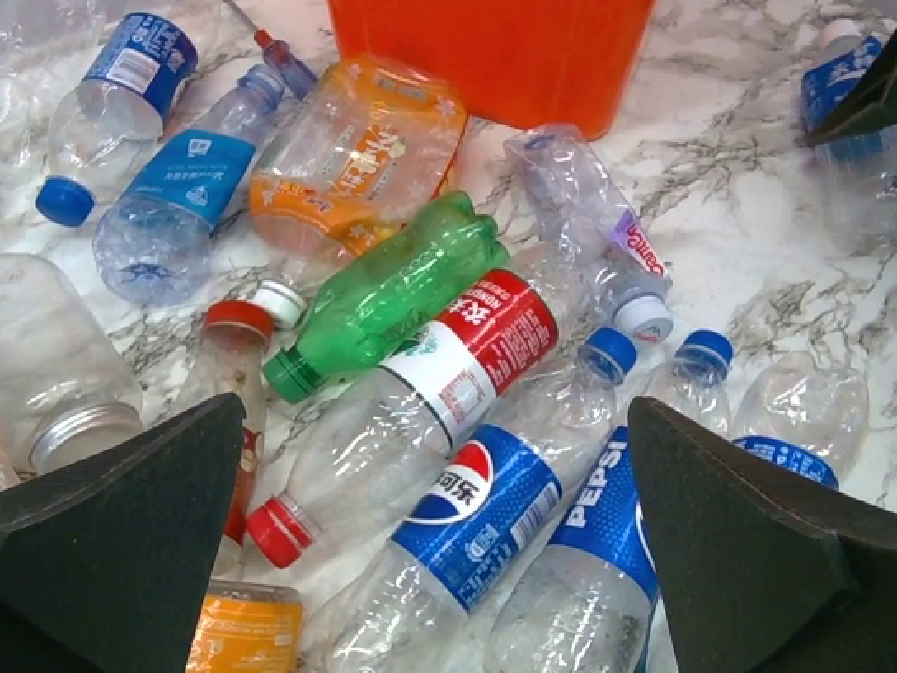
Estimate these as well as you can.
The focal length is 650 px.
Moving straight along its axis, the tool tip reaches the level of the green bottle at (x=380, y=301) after 0.167 m.
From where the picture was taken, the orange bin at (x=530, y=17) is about 0.420 m away.
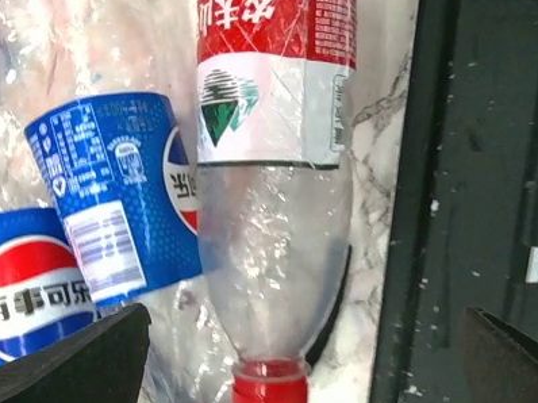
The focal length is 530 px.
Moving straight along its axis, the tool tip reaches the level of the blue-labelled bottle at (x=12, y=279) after 0.044 m.
